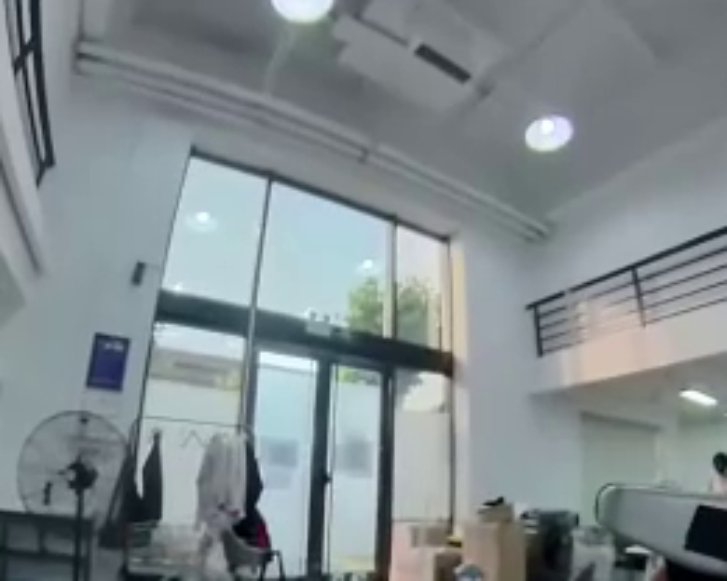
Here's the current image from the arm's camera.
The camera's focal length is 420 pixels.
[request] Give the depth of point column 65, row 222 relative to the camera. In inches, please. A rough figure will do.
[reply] Point column 65, row 222 sits about 136 inches away.
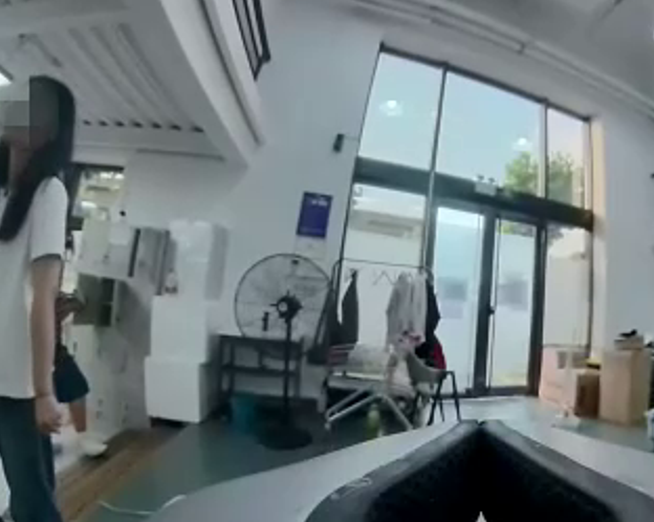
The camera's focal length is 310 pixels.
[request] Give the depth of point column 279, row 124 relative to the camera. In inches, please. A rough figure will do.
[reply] Point column 279, row 124 sits about 145 inches away.
